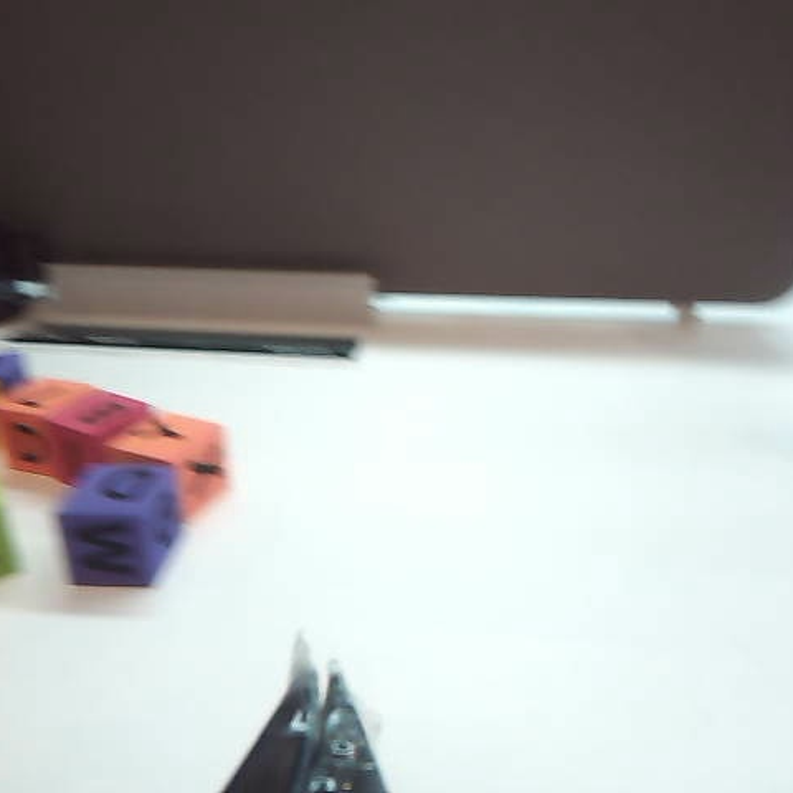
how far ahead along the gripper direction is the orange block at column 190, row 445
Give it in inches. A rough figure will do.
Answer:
12
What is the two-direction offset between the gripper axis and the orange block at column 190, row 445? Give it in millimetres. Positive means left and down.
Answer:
(121, 189)
